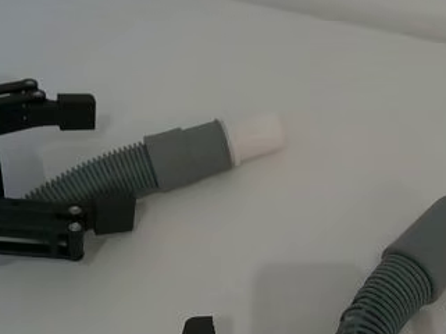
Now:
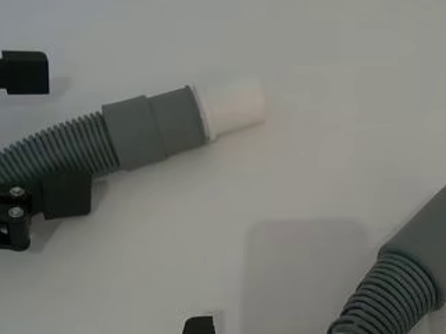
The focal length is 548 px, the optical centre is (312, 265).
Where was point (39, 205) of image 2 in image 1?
[92, 222]
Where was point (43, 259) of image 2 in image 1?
[92, 270]
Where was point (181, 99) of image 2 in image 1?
[211, 130]
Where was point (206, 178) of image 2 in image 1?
[232, 199]
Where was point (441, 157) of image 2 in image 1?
[437, 178]
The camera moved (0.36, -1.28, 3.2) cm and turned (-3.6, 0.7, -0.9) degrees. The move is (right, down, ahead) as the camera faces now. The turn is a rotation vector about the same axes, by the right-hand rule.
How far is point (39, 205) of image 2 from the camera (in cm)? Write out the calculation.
In image 1: (92, 222)
Lens distortion: small
Without the rotation = (92, 222) rotated by (3.6, -0.7, 0.9) degrees = (84, 183)
Shift in x = 84 - 39 = 45 px
Pixels from centre = 84 - 312 = -228 px
Depth = (focal length * move right - pixels from centre * move ahead) / shift = (548 * 0.36 - (-228) * 3.2) / 45 = (197.28 - (-729.6)) / 45 = 926.88 / 45 = 20.6 cm
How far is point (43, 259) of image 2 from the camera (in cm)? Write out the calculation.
In image 1: (92, 270)
Lens distortion: small
Without the rotation = (92, 270) rotated by (3.6, -0.7, 0.9) degrees = (84, 232)
Shift in x = 84 - 43 = 41 px
Pixels from centre = 84 - 312 = -228 px
Depth = (focal length * move right - pixels from centre * move ahead) / shift = (548 * 0.36 - (-228) * 3.2) / 41 = (197.28 - (-729.6)) / 41 = 926.88 / 41 = 22.6 cm
